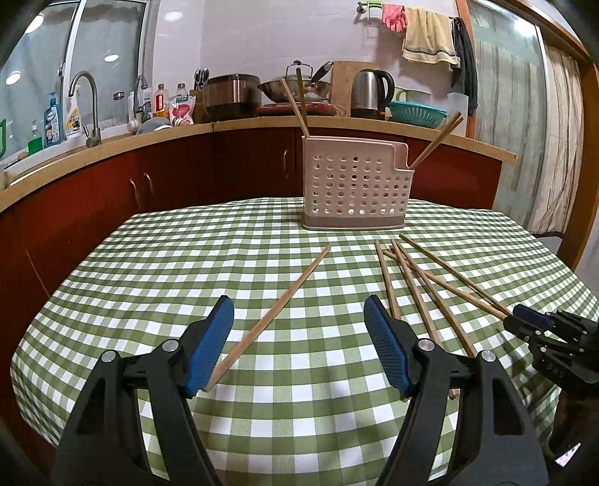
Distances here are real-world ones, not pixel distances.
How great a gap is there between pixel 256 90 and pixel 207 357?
1.143 metres

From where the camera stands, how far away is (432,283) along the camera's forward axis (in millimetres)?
251

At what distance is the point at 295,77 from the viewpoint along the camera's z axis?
2.483 feet

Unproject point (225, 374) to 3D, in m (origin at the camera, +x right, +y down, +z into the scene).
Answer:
(-0.059, 0.105, 0.154)

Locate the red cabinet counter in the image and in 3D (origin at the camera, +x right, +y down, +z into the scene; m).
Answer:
(243, 125), at (-0.204, -0.427, 0.751)

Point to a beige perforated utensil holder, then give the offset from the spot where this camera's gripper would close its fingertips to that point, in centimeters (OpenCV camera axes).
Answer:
(354, 184), offset (8.3, -12.1, 20.7)

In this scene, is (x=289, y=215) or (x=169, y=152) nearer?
(x=289, y=215)

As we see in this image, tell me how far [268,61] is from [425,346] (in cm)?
152.0

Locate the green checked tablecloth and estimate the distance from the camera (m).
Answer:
(187, 261), 0.289 m

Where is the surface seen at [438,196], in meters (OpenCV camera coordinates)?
(0.462, -0.151, 0.658)

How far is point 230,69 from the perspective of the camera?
1.147 m

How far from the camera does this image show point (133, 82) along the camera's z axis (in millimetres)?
865

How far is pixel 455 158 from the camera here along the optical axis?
576 mm

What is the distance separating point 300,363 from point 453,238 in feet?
1.146

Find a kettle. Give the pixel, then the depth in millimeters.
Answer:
[369, 93], 740 millimeters

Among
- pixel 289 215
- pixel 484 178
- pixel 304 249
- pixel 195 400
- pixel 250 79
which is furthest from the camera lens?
pixel 250 79

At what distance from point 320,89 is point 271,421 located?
1055 mm

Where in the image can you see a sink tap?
(95, 108)

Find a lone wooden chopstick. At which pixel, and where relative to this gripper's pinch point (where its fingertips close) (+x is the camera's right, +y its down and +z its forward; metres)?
[277, 306], offset (-0.022, 0.029, 0.090)

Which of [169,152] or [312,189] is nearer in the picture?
[312,189]

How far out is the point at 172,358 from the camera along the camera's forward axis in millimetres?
65

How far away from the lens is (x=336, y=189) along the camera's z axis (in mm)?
339

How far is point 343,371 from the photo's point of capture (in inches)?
6.30
